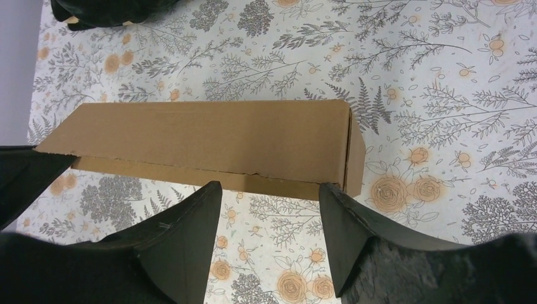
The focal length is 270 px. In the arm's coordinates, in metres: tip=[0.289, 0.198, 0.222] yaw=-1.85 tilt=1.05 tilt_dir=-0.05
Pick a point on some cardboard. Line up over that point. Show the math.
Cardboard: at (271, 147)
Where the gripper would land: (276, 188)
Offset right in the picture: about -0.006 m
Offset up in the picture: about 0.027 m
Picture right, in the arm's axes = (cos(yaw), sin(yaw)) = (cos(-1.85), sin(-1.85)) = (-0.276, -0.961)
Picture up, in the arm's axes = (-sin(yaw), cos(yaw)) = (0.961, -0.276)
Move = offset right * picture right + offset up * picture up = -0.006 * (-0.276, -0.961) + 0.027 * (0.961, -0.276) = (0.028, -0.002) m
Goal = tip + move = (0.289, 0.198) + (0.028, -0.002) = (0.317, 0.196) m
Distance to move = sqrt(0.028^2 + (-0.002)^2) = 0.028 m
Lined up before moving (within 0.02 m)? 0.028 >= 0.02, so no
